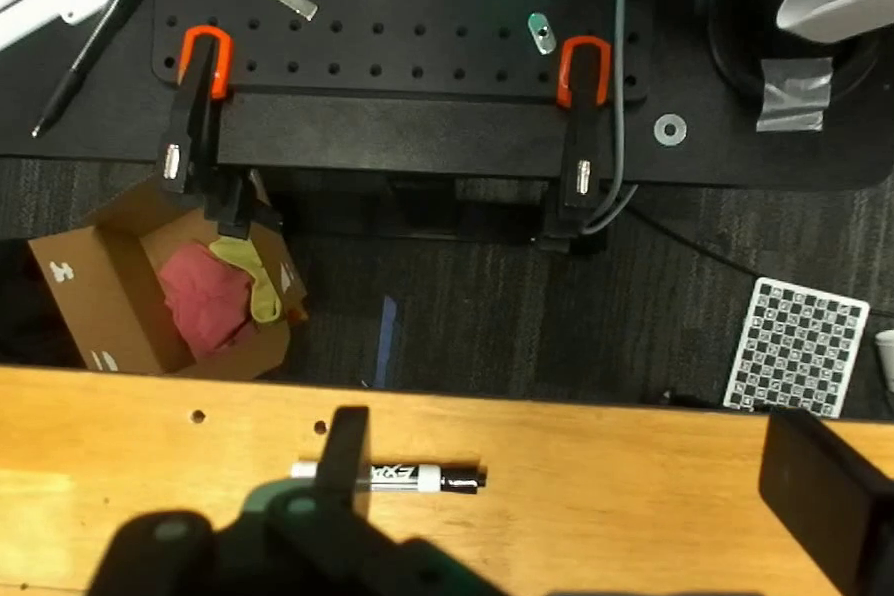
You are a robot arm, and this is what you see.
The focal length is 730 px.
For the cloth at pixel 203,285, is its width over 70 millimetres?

yes

